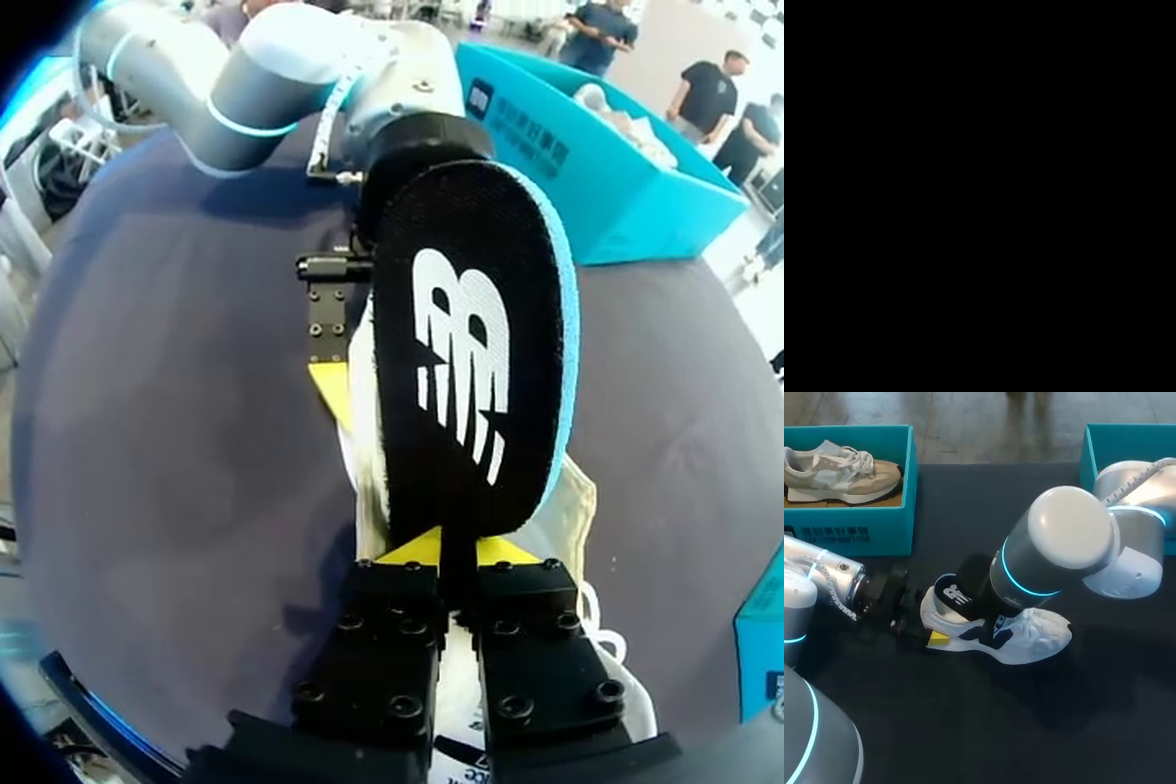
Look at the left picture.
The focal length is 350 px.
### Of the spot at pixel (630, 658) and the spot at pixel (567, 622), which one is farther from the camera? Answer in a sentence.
The spot at pixel (630, 658) is deeper.

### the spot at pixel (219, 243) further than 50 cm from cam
no

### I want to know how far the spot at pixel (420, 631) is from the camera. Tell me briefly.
6.5 cm, roughly.

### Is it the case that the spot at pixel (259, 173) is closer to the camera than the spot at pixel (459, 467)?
no

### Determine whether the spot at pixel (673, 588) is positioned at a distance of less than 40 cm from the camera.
yes

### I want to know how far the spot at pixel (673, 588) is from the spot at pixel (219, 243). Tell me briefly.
Looks like 49.9 cm.

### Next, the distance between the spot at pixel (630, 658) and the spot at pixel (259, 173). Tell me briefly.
~58.7 cm

